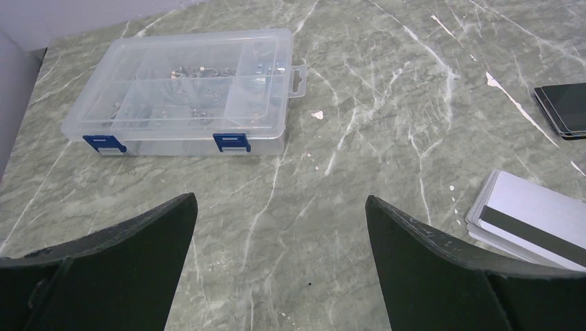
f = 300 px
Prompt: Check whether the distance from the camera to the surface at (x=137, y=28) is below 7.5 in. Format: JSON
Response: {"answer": false}

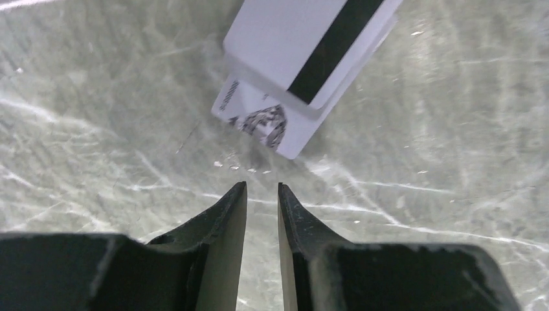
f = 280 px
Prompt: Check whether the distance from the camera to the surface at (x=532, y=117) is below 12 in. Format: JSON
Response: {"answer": true}

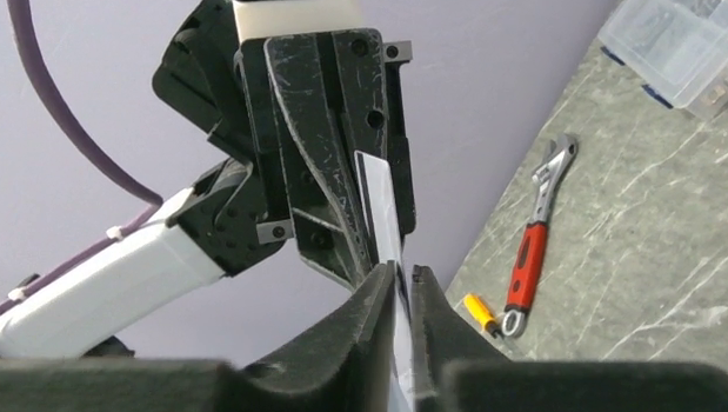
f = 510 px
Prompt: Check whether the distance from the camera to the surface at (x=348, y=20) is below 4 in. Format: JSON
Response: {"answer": false}

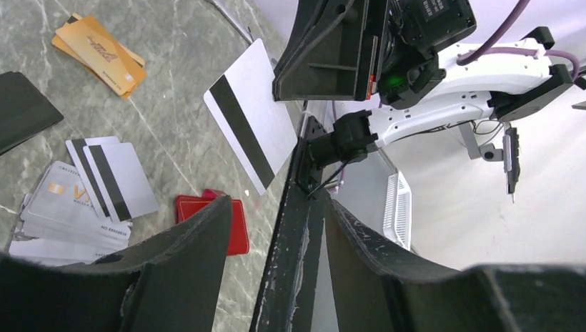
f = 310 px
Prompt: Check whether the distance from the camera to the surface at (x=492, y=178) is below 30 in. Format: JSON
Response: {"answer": false}

